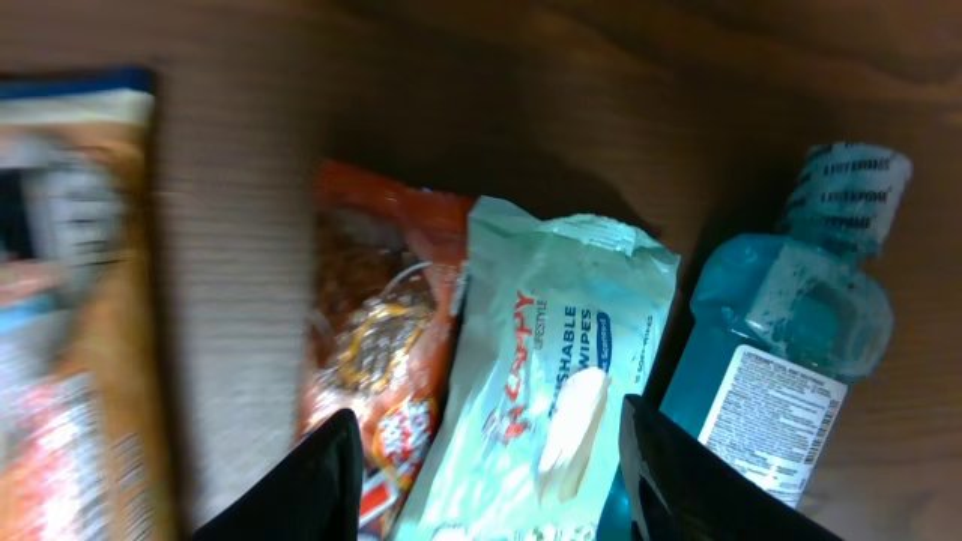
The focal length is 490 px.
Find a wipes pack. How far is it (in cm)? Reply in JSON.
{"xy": [573, 275], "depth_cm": 14.7}
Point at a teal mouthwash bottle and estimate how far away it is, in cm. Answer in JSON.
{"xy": [789, 308], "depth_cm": 16.2}
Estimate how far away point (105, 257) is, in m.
0.11
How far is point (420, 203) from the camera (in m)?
0.14
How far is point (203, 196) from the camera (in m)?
0.14
